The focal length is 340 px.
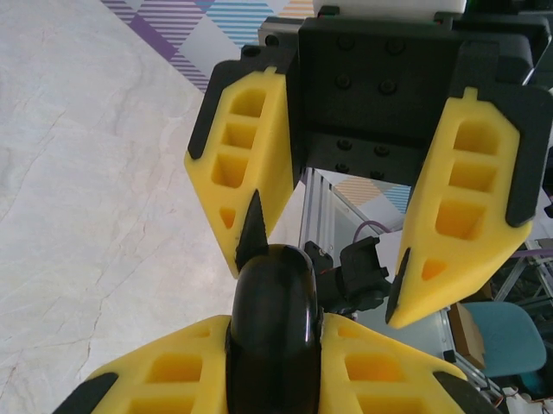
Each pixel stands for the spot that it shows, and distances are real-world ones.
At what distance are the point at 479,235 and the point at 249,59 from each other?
0.285 feet

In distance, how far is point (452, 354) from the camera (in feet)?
2.622

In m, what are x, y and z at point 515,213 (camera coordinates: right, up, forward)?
(0.059, -0.001, 0.081)

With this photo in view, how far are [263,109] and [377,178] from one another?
0.244ft

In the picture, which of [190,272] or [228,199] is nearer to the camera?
[228,199]

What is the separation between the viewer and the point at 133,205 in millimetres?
397

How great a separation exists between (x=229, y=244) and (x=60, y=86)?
16.45 inches

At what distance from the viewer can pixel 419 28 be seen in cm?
10.8

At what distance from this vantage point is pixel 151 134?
1.534 feet

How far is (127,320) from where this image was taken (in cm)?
33.3

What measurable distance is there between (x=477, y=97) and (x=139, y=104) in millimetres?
470

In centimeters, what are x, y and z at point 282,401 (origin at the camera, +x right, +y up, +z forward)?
(0.2, -3.8, 6.7)

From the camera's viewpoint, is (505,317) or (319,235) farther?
(505,317)

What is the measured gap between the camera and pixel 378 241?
1.515ft

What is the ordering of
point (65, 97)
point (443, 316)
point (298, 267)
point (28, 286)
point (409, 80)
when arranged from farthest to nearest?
point (443, 316) > point (65, 97) > point (28, 286) > point (409, 80) > point (298, 267)

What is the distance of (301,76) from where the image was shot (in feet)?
0.429

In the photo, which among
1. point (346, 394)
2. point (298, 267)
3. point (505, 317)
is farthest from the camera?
point (505, 317)

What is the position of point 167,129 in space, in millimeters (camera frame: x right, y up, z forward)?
(-152, 114, 493)

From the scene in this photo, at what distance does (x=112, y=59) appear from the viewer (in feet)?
1.574

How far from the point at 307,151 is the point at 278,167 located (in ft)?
0.149

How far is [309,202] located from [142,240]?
38.3 centimetres

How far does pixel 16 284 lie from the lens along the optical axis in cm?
28.3
